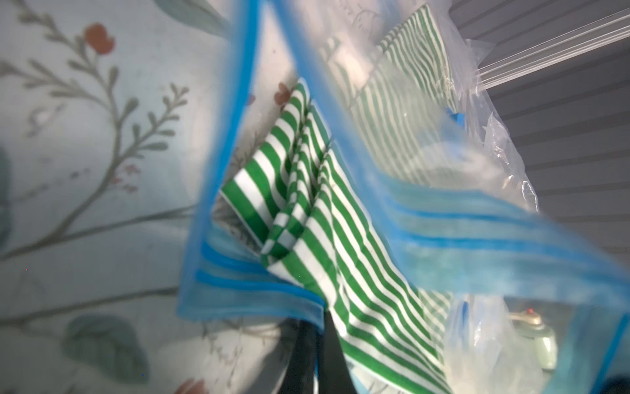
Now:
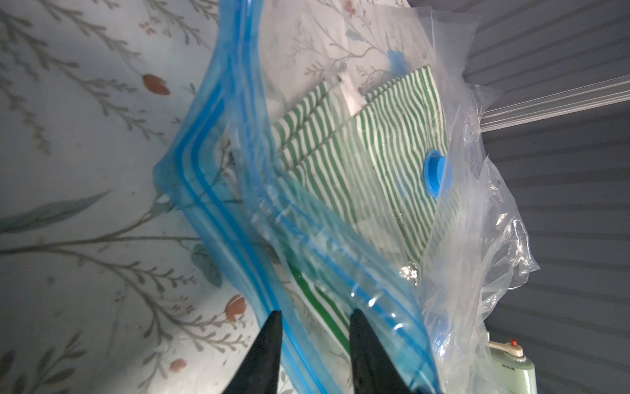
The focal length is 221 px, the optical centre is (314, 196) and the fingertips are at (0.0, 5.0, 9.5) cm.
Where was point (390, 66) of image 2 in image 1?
[379, 6]
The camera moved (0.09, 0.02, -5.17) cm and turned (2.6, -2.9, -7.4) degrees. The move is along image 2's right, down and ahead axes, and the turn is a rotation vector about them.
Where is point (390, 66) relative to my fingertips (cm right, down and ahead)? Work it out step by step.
In image 1: (379, 6)
Lens distortion: small
Corrected for the turn = (379, 6) rotated by (-2.6, 2.9, 7.4) degrees = (412, 30)
Shift in y = 30 - 66 = -36 px
Pixels from centre = 30 - 196 = -166 px
Depth = (focal length × move down - pixels from centre × move ahead) / shift = (221 × 0.02 - (-166) × (-5.17)) / (-36) = (4.42 - 858.22) / (-36) = -853.8 / (-36) = 23.7 cm
Right of the camera ≈ 8.1 cm
Down from the camera ≈ -13.1 cm
From the fingertips = (right, down, depth) - fingertips = (8.1, -13.1, 23.7) - (0.0, 5.0, 9.5) = (8.1, -18.1, 14.2) cm
Would the fingertips close on that exact spot? no
